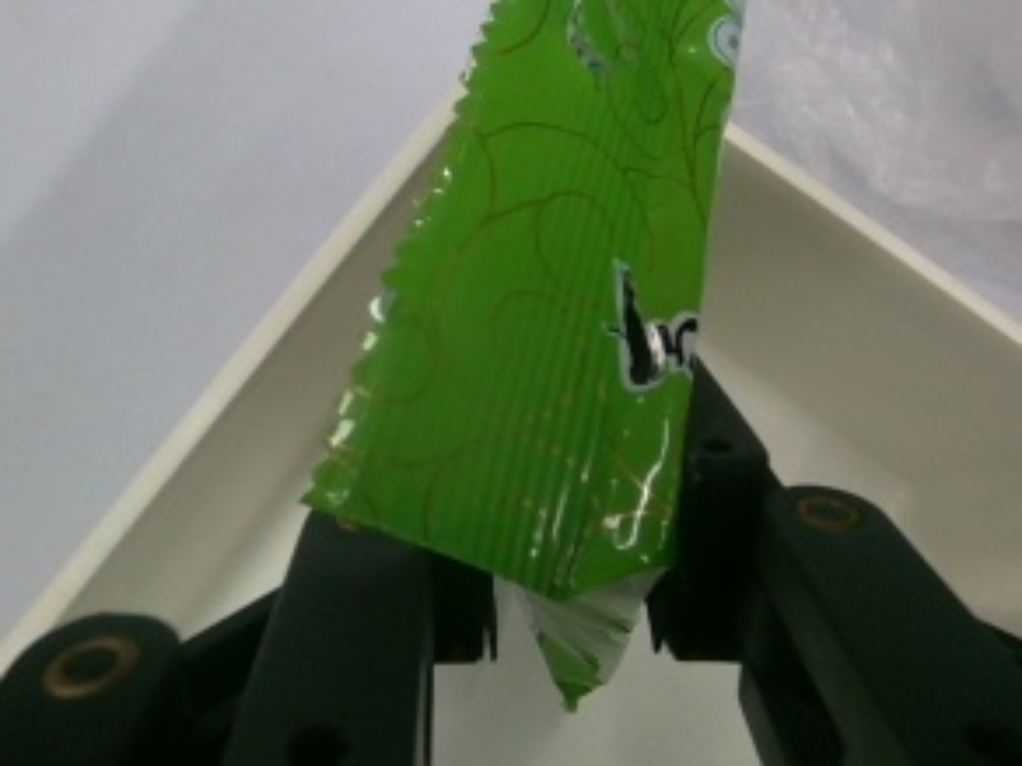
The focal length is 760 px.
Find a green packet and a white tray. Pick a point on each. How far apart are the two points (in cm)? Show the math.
Green packet: at (505, 445), depth ≈ 7.0 cm
White tray: at (911, 407), depth ≈ 19.4 cm
Offset across the image ≈ 11.0 cm
Depth offset = 19.4 - 7.0 = 12.4 cm
Straight-line distance = √(offset across the image² + depth offset²) = √(11.0² + 12.4²) = 16.6 cm
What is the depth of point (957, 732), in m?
0.05
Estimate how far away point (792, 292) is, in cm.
18.5
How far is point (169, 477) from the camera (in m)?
0.13
